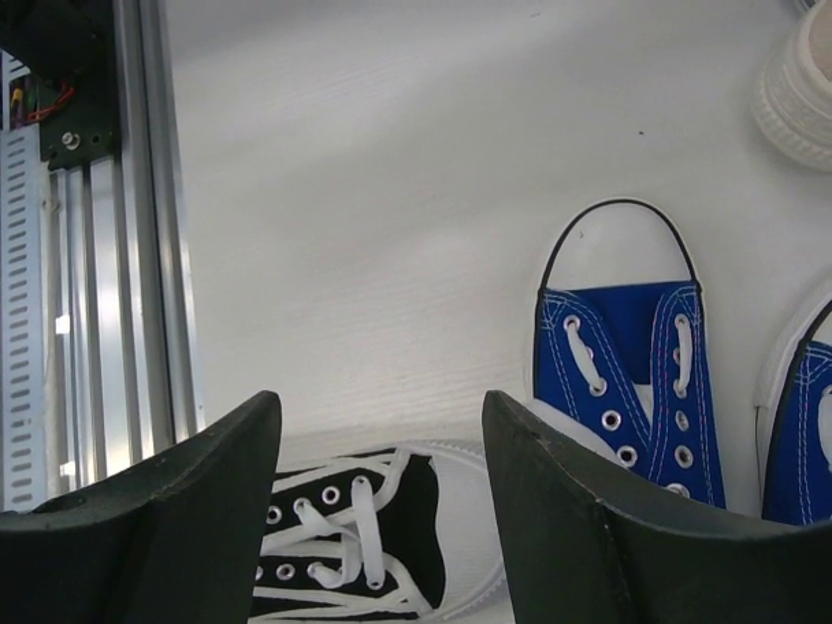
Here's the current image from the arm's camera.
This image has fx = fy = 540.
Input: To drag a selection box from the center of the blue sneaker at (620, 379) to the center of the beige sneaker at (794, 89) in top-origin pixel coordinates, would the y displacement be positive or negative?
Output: negative
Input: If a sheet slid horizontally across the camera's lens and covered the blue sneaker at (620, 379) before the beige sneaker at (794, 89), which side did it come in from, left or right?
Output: left
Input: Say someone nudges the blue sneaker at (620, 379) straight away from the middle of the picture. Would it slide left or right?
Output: right
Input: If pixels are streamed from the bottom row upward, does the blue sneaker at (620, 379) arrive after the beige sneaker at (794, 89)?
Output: no
